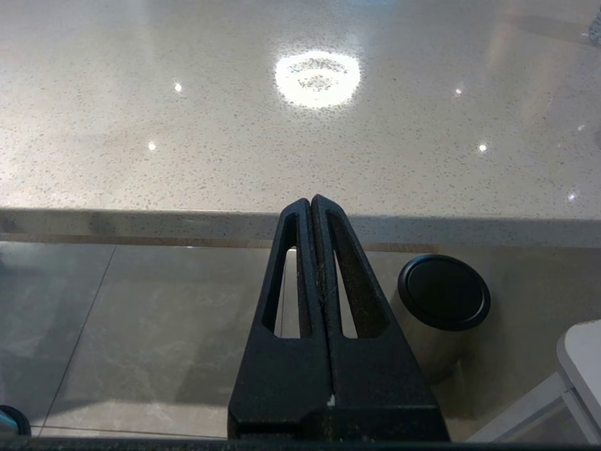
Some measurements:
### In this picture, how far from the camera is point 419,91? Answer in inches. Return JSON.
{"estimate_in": 19.2}

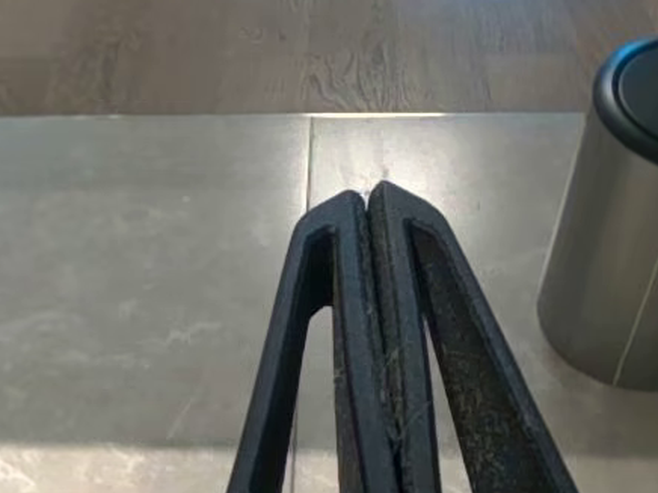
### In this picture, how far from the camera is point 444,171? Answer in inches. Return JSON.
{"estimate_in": 48.9}

